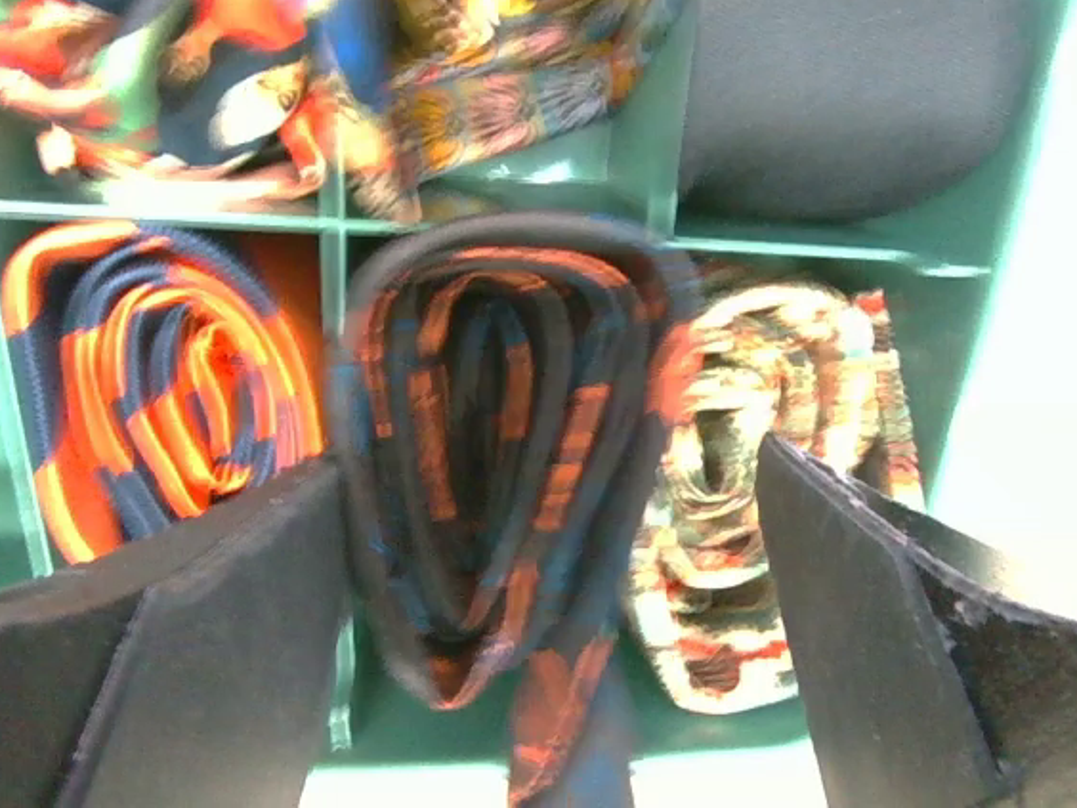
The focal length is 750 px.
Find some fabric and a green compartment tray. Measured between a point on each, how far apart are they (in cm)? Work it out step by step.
Fabric: pixel (159, 367), depth ≈ 15.9 cm
Green compartment tray: pixel (936, 253), depth ≈ 14.8 cm
Offset across the image ≈ 16.2 cm
Depth offset = 15.9 - 14.8 = 1.1 cm
Distance = √(offset across the image² + depth offset²) = √(16.2² + 1.1²) = 16.2 cm
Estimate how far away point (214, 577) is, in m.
0.084
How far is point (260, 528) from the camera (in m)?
0.096
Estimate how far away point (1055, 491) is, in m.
0.263
